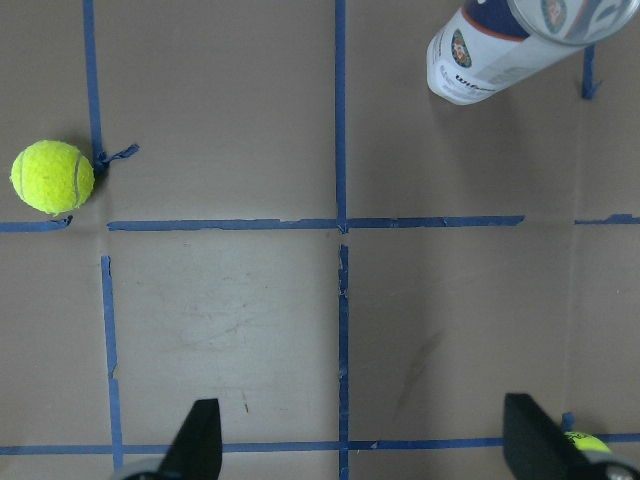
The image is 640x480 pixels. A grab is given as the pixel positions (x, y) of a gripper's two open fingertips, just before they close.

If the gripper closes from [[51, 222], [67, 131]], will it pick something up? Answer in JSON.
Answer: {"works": true}

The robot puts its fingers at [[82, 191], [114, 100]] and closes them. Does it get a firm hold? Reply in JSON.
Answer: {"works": false, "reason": "finger_hits_object"}

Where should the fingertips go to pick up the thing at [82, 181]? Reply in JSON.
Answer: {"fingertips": [[55, 130], [60, 223]]}

